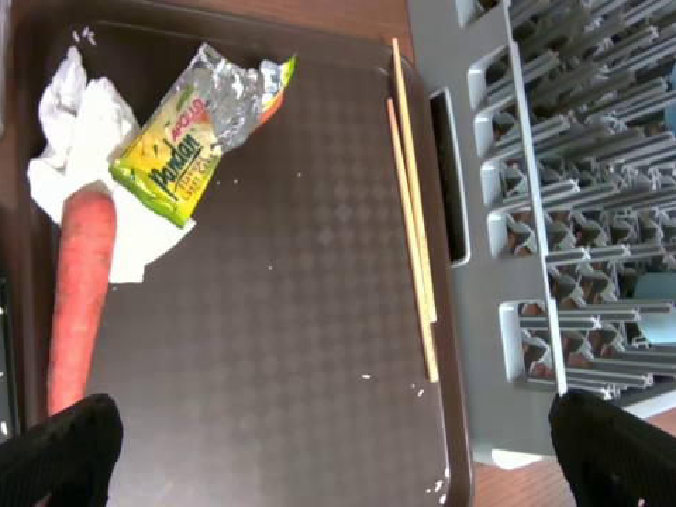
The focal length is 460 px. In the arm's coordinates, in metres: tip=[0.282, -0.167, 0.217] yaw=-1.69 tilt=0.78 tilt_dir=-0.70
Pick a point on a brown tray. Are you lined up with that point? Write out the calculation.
Brown tray: pixel (266, 316)
Going straight down, the gripper lands at: (168, 358)
Offset right in the image ≈ 0.063 m
Offset up in the image ≈ 0.028 m
Image right, in the arm's axes = (cos(yaw), sin(yaw)) = (cos(-1.69), sin(-1.69)) = (-0.119, -0.993)
Image up, in the arm's axes = (-sin(yaw), cos(yaw)) = (0.993, -0.119)
Move = offset right × image right + offset up × image up = 0.063 × (-0.119, -0.993) + 0.028 × (0.993, -0.119) = (0.020, -0.066) m
Goal = tip + move = (0.282, -0.167) + (0.020, -0.066) = (0.302, -0.233) m
Length of the move = √(0.020² + (-0.066)²) = 0.069 m
Lined up (within 0.02 m)? 0.069 ≥ 0.02, so no
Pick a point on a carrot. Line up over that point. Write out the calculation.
Carrot: pixel (90, 218)
Going straight down, the gripper lands at: (168, 358)
Offset right in the image ≈ -0.051 m
Offset up in the image ≈ 0.078 m
Image right, in the arm's axes = (cos(yaw), sin(yaw)) = (cos(-1.69), sin(-1.69)) = (-0.119, -0.993)
Image up, in the arm's axes = (-sin(yaw), cos(yaw)) = (0.993, -0.119)
Move = offset right × image right + offset up × image up = -0.051 × (-0.119, -0.993) + 0.078 × (0.993, -0.119) = (0.084, 0.041) m
Goal = tip + move = (0.282, -0.167) + (0.084, 0.041) = (0.366, -0.126) m
Length of the move = √(0.084² + 0.041²) = 0.093 m
Already lined up (within 0.02 m)? 0.093 ≥ 0.02, so no
